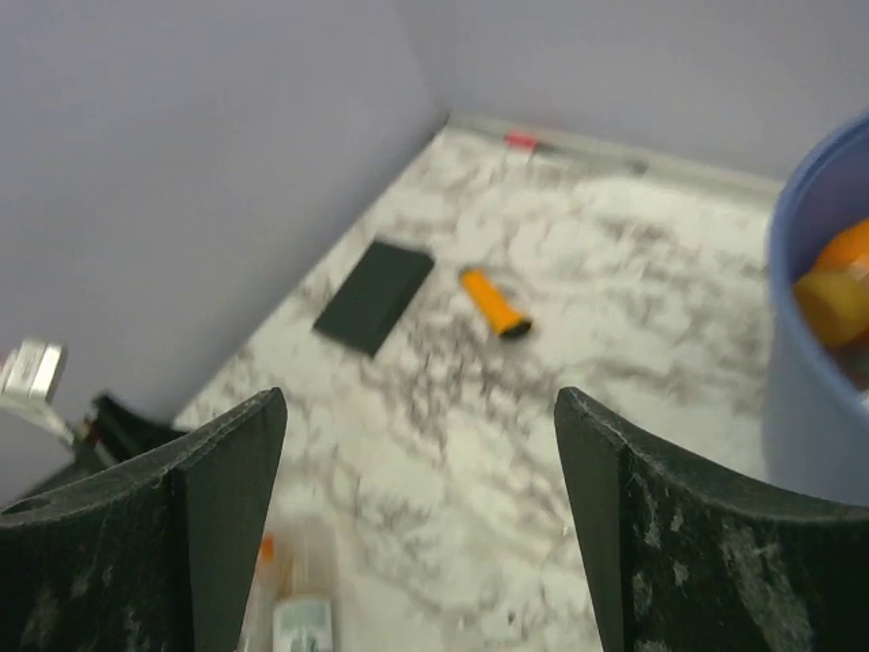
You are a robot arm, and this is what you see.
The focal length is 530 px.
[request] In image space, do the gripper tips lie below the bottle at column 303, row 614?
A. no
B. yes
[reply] A
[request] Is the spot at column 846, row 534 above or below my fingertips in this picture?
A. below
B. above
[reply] A
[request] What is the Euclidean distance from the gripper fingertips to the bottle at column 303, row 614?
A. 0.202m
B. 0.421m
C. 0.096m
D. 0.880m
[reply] B
